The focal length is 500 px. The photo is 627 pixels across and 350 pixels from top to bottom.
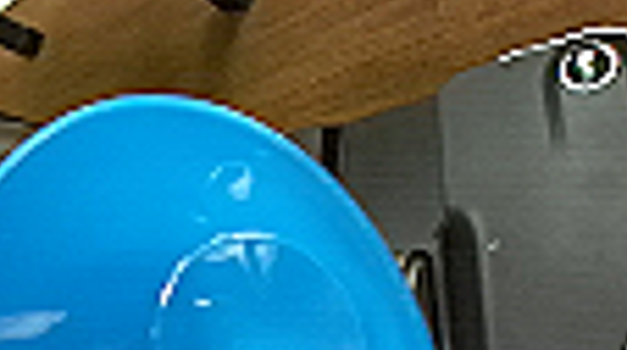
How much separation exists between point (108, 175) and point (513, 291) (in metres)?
0.430

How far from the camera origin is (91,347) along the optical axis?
0.635 ft

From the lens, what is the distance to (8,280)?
17.7 centimetres

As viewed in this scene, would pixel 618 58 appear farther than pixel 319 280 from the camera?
Yes

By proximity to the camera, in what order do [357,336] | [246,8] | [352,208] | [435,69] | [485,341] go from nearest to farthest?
[352,208] → [357,336] → [485,341] → [435,69] → [246,8]

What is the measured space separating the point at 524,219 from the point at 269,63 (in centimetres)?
65.1

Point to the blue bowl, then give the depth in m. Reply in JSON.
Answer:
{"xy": [158, 297], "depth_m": 0.207}

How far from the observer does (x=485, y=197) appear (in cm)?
54.4

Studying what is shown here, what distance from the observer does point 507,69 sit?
0.590m

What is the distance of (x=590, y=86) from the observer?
51.8 centimetres

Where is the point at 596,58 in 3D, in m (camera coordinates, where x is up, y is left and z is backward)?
(0.124, -0.300, -0.519)

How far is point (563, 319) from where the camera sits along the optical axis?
1.480ft

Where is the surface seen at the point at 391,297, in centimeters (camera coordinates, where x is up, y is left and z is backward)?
(-3.2, -2.0, -12.8)

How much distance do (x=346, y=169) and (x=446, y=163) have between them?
0.687ft

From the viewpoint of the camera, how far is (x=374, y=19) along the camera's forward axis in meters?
0.905

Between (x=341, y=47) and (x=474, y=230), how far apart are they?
50.6 cm

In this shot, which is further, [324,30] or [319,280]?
[324,30]

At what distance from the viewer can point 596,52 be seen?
1.706 feet
